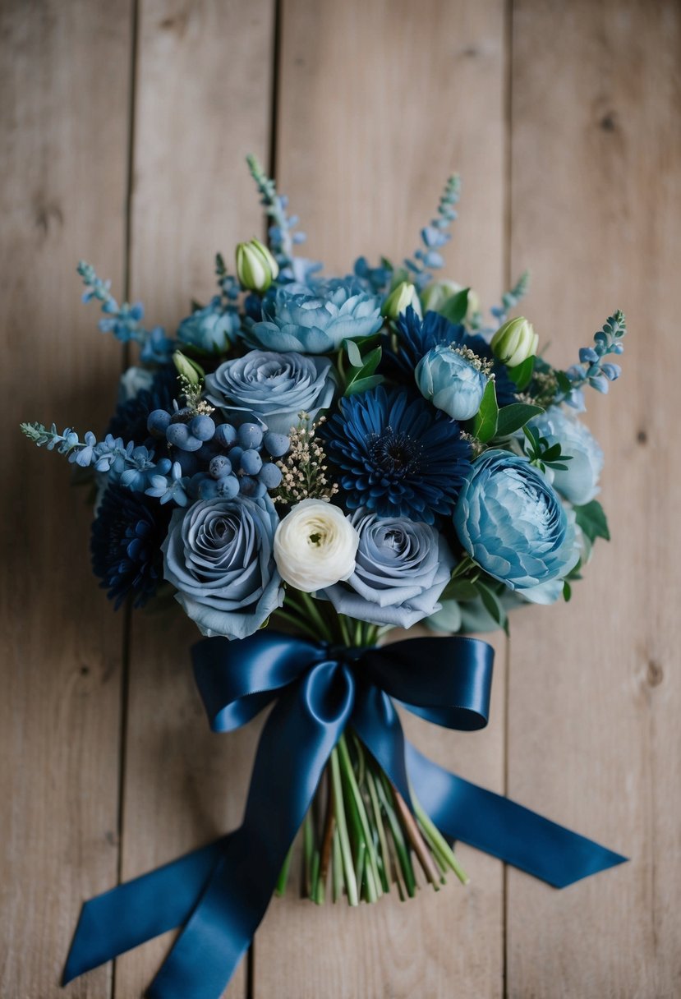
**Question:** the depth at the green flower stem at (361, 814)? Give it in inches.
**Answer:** 23.9 inches

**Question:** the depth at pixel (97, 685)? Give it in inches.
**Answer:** 26.1 inches

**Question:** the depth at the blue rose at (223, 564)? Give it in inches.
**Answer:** 20.3 inches

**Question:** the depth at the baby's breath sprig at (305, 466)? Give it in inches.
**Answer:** 20.6 inches

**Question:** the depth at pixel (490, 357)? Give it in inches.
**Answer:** 22.1 inches

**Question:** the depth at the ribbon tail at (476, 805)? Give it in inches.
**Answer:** 25.3 inches

